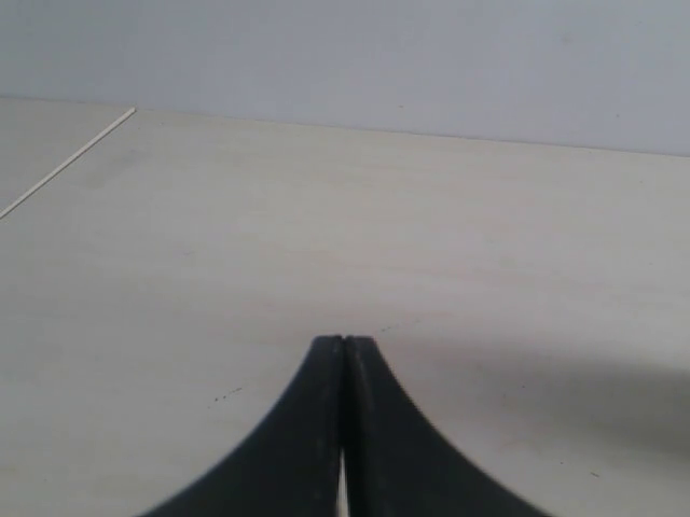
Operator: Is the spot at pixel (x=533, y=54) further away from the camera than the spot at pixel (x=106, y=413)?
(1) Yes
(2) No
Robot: (1)
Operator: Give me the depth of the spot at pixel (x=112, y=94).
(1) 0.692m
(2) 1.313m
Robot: (1)
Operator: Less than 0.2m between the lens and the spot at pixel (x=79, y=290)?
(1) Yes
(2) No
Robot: (2)
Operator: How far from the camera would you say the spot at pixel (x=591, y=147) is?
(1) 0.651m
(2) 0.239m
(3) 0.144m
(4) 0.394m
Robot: (1)
